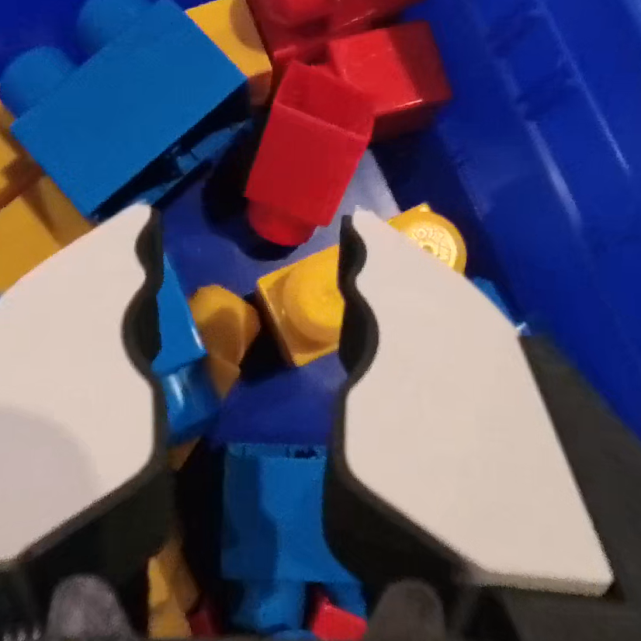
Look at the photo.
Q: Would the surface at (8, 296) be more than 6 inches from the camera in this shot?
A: no
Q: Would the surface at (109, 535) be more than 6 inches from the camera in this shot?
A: no
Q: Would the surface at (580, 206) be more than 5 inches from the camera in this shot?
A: yes
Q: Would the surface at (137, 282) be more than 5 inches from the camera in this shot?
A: no
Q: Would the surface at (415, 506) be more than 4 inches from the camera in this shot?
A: no
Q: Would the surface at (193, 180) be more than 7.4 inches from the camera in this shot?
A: yes
